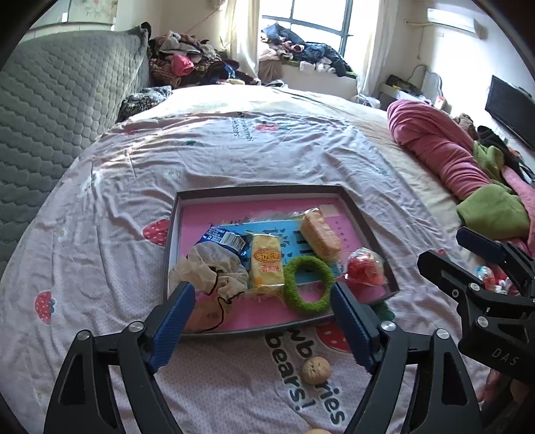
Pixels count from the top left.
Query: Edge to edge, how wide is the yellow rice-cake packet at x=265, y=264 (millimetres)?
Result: approximately 39 mm
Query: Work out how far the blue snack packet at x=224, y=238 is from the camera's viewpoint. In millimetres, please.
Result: approximately 272 mm
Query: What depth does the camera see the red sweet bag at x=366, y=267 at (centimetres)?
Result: approximately 22.7 cm
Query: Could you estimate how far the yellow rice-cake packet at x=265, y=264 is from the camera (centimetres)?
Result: approximately 24.9 cm
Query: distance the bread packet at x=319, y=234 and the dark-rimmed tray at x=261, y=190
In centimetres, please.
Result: approximately 13.0 cm
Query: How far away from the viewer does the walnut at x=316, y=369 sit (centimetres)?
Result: approximately 17.6 cm
